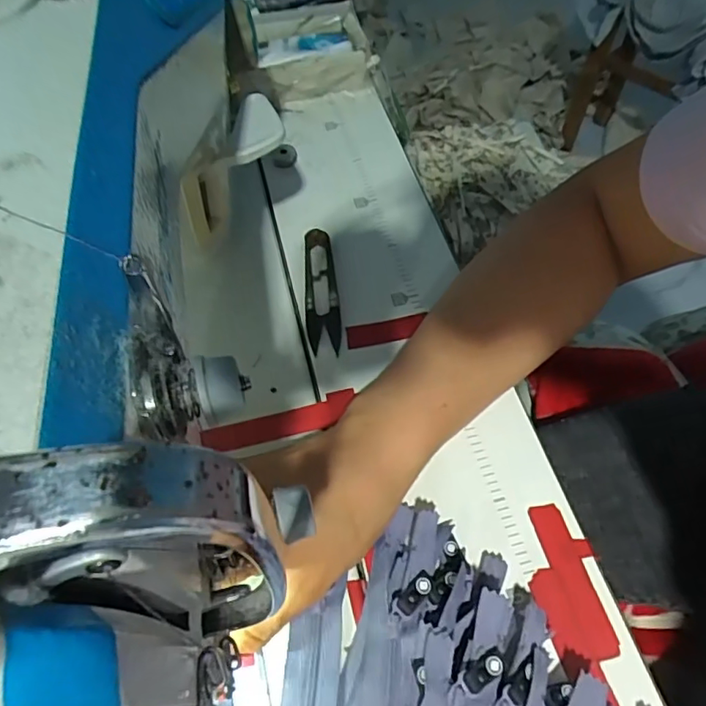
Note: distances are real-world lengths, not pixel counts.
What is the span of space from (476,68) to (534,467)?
1.892m

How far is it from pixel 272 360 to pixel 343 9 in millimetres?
363

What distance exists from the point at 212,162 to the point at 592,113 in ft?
6.243

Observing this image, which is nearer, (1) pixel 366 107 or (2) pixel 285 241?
(2) pixel 285 241

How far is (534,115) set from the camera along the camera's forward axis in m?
1.730

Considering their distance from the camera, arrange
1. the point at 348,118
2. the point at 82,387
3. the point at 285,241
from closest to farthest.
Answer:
the point at 82,387 < the point at 285,241 < the point at 348,118

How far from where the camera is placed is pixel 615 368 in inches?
23.65

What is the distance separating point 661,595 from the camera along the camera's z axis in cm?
46.2

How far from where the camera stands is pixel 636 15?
1.328m

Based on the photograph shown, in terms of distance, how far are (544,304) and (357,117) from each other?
27.0 centimetres

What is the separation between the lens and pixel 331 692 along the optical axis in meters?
0.247

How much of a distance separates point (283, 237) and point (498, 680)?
30.9 centimetres

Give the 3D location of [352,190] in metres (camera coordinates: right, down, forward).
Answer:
(0.000, -0.129, 0.427)

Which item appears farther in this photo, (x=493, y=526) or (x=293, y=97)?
(x=293, y=97)

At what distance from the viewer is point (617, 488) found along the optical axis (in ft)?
1.505

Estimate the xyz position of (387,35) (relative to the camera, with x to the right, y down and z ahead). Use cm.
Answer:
(12.0, -109.8, 185.6)

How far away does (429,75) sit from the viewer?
167.0cm

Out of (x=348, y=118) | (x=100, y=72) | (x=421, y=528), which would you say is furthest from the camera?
(x=348, y=118)

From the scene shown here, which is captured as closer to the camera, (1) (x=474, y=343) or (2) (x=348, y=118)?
(1) (x=474, y=343)

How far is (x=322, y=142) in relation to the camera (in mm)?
463

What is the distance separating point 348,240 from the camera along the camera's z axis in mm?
402

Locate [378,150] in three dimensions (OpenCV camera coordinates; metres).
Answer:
(0.022, -0.173, 0.458)

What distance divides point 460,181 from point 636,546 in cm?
60.1
